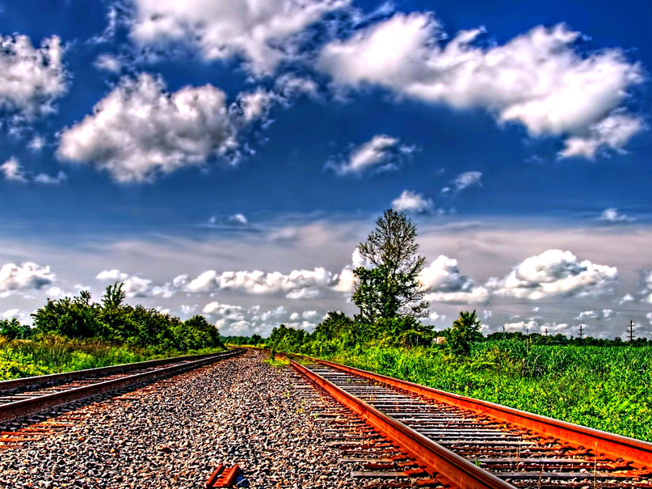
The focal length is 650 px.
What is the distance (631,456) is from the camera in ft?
18.2

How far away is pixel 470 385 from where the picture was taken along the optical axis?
47.3 feet

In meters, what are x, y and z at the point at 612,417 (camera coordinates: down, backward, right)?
(2.23, -8.66, 3.67)

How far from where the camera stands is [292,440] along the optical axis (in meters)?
6.71

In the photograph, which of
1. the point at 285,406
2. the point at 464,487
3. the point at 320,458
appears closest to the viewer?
the point at 464,487

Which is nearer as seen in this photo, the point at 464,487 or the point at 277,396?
the point at 464,487

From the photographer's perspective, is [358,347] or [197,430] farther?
[358,347]

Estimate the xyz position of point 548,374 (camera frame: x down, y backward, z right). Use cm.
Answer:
(324, -1661, 548)

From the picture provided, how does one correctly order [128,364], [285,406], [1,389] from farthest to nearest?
[128,364], [1,389], [285,406]

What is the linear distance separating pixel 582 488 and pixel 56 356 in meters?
19.4

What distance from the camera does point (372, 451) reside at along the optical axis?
6.09 meters

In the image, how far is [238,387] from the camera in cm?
1370

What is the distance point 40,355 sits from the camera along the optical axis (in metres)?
20.3

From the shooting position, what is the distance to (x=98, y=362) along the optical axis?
22.4 metres

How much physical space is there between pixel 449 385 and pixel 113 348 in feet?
64.4

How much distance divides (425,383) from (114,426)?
9146 mm

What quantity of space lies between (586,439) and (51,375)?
12.5 metres

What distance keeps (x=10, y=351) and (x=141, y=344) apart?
18.9m

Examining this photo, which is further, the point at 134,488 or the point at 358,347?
the point at 358,347

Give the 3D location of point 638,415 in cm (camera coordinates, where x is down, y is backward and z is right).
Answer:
(225, -883, 407)

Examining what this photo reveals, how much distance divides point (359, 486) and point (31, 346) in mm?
20121

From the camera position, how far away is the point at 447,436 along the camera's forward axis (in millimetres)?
7167

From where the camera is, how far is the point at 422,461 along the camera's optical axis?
5.42 meters
